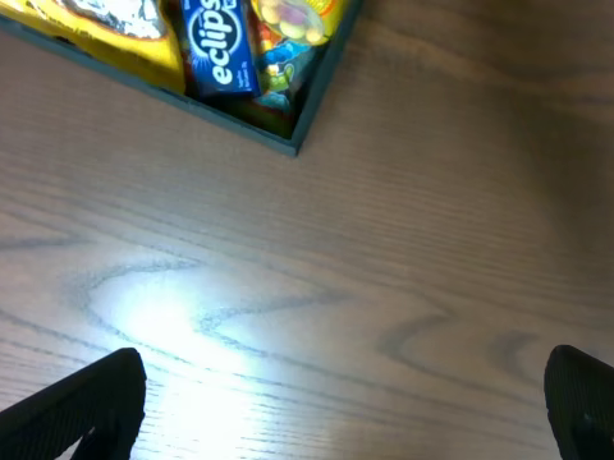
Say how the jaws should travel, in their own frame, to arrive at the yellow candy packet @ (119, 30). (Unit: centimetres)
left: 12.4, up: 7.7, forward: 18.2
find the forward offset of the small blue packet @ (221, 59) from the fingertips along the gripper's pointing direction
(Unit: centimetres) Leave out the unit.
19.2
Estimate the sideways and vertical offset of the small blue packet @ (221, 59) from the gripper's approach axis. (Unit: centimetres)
left: 7.1, up: 6.1
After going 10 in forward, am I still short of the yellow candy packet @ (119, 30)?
no
